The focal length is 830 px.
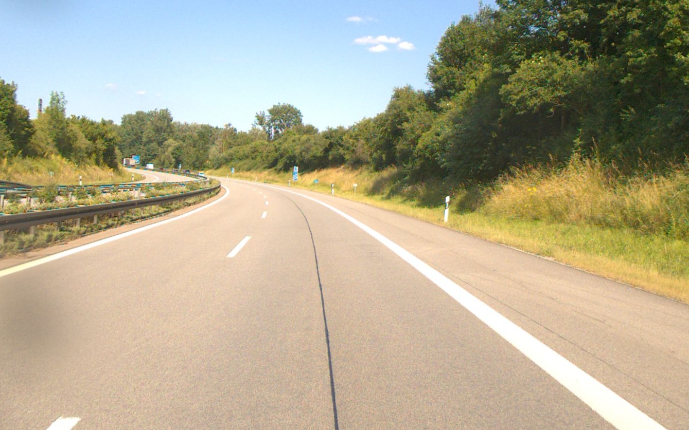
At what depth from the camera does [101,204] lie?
23.9 meters

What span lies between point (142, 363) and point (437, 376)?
245cm

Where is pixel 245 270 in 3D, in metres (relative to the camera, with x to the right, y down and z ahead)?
(-1.68, 0.91, 14.15)

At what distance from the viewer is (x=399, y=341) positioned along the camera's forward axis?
26.4 ft

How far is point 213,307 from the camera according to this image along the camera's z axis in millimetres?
10145

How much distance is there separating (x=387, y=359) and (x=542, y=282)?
20.4ft

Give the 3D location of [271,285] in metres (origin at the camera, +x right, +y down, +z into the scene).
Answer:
(-1.07, 0.98, 12.24)

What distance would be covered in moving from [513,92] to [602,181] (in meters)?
8.75

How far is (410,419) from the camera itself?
5496 mm

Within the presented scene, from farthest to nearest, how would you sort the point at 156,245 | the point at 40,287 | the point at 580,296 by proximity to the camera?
1. the point at 156,245
2. the point at 40,287
3. the point at 580,296

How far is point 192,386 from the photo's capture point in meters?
6.33

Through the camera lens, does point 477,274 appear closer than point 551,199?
Yes

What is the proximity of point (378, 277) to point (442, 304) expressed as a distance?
115 inches

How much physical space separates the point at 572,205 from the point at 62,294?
69.5 feet

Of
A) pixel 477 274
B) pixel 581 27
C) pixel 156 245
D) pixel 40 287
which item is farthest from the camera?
pixel 581 27

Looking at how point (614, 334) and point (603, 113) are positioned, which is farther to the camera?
point (603, 113)

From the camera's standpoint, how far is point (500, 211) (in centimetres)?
3736

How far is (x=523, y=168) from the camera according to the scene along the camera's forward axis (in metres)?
40.6

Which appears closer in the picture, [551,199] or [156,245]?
[156,245]

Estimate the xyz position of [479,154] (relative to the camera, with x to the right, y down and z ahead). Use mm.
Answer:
(7345, -3134, 45288)

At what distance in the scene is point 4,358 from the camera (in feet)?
24.2

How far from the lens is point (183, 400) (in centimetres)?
581

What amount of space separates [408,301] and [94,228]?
15316 mm
